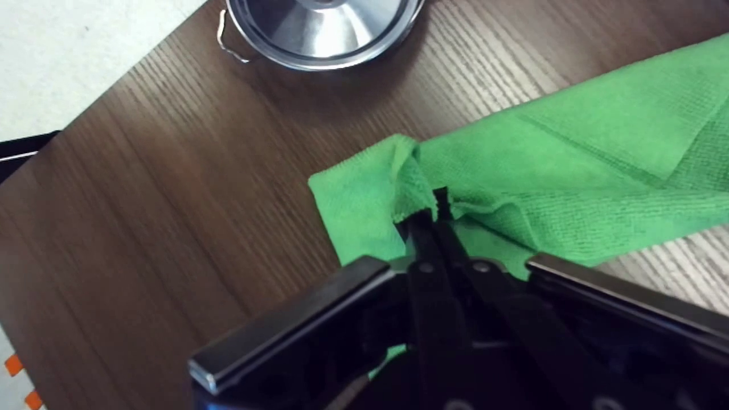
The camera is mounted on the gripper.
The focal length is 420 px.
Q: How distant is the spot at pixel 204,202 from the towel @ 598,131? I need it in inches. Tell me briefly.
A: Taking depth into account, the towel @ 598,131 and the spot at pixel 204,202 are 8.8 in apart.
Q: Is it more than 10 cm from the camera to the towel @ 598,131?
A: yes
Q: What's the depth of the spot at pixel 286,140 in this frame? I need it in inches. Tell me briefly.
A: Relative to the camera, the spot at pixel 286,140 sits at a depth of 9.9 in.
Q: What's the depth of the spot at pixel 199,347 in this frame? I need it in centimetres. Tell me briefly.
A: In camera coordinates, the spot at pixel 199,347 has a depth of 25.3 cm.
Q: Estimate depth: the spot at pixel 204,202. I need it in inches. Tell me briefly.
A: In camera coordinates, the spot at pixel 204,202 has a depth of 10.2 in.
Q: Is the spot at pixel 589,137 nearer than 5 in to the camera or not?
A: no
